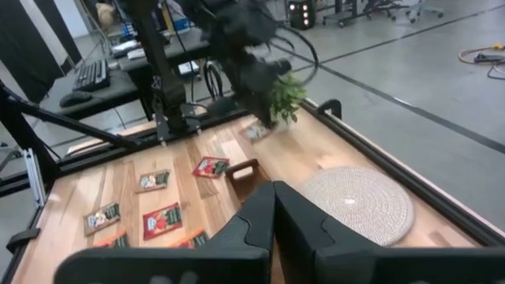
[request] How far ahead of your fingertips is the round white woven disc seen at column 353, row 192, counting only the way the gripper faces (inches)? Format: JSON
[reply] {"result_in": 13.5}
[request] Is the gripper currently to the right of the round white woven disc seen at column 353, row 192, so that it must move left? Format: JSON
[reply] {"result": false}
